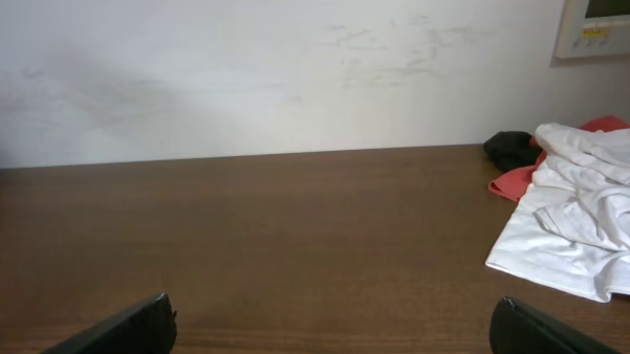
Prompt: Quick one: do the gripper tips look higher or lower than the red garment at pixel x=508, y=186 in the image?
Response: The gripper tips are lower in the image.

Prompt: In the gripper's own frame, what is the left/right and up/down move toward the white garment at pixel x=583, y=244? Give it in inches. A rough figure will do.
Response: Shift 10 in to the right and 5 in down.

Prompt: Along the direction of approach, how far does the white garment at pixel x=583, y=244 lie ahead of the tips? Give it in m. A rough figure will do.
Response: I'd say 0.22 m.

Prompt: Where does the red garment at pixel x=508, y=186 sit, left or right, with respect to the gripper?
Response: Right.

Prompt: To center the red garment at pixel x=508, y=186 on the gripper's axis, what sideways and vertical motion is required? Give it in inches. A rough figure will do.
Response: Aligning the claw with the red garment at pixel x=508, y=186 in the gripper frame takes 9 in to the right and 5 in down.

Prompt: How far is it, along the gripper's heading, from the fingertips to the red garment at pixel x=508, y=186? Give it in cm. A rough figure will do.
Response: 35 cm ahead.

